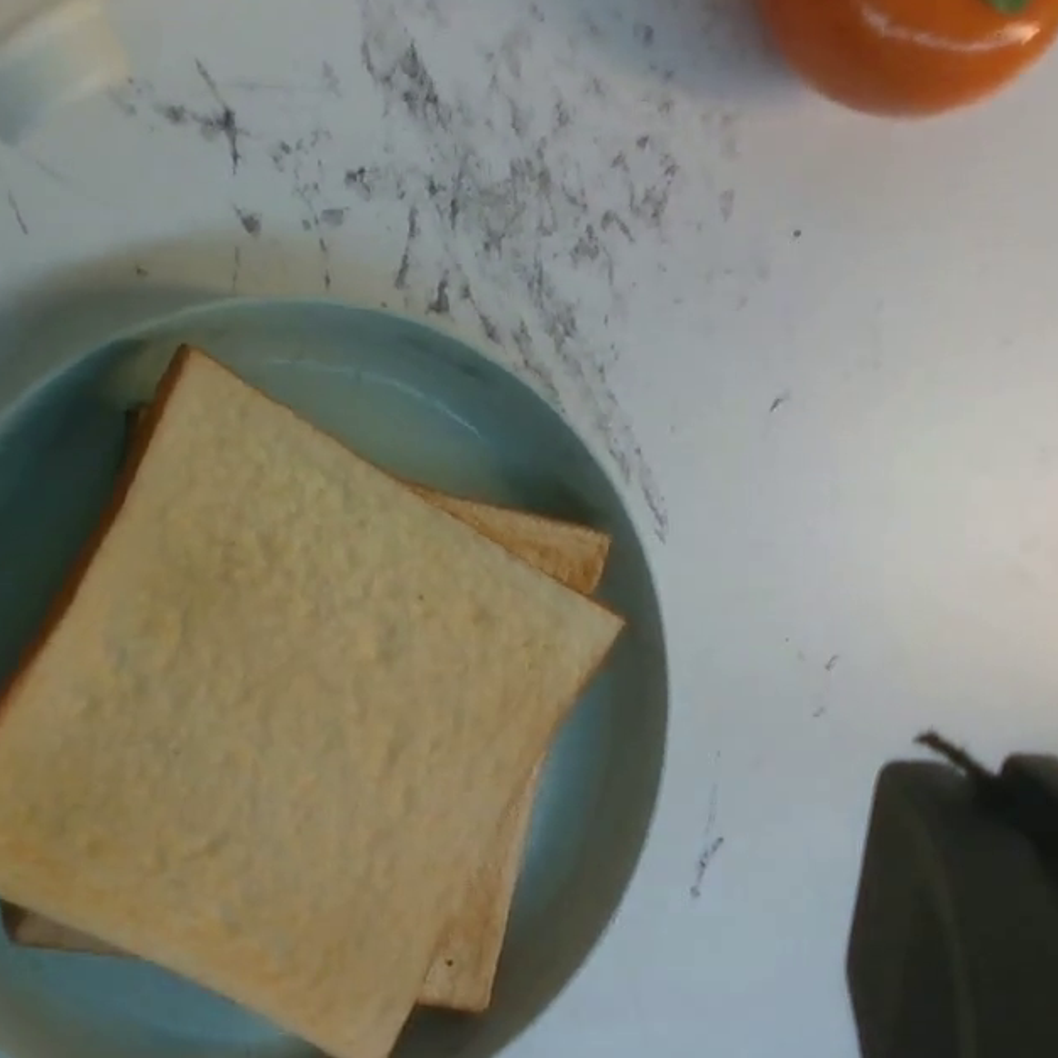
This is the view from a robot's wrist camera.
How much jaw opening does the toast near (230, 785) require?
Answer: 0.108 metres
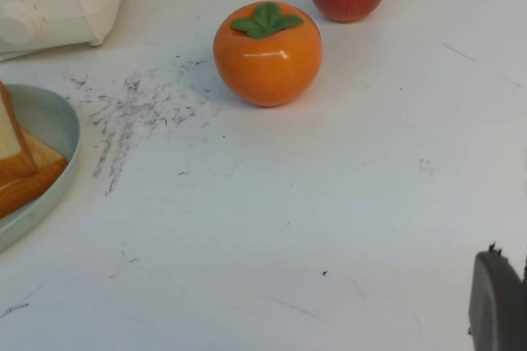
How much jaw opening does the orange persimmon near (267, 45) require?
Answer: 0.079 metres
